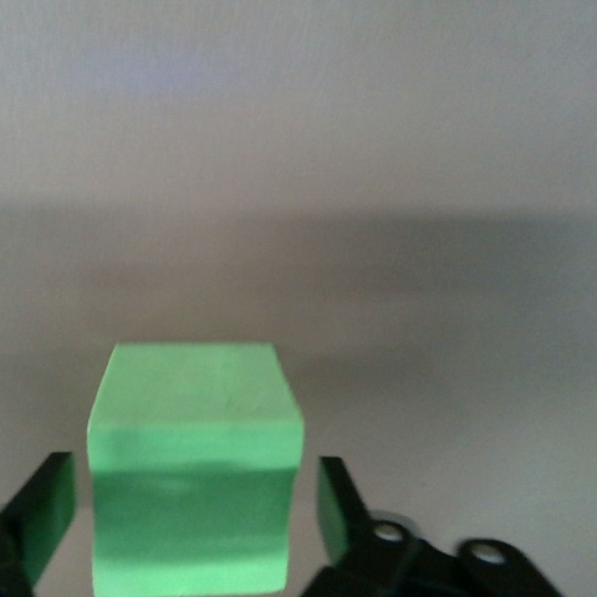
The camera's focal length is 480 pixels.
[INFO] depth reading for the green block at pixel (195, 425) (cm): 12.6
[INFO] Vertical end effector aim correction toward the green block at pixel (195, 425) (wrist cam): up
